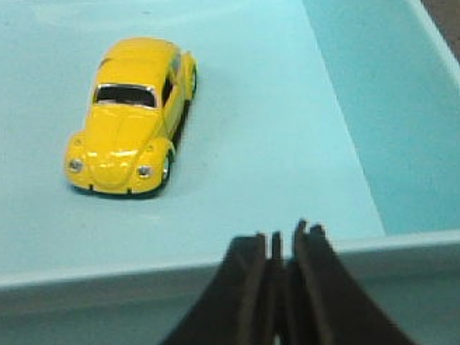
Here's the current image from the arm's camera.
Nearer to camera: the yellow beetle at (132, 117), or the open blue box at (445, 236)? The open blue box is nearer.
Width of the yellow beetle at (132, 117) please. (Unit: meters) Maybe 0.045 m.
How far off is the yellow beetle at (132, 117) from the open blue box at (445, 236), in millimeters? That's roughly 180 mm.
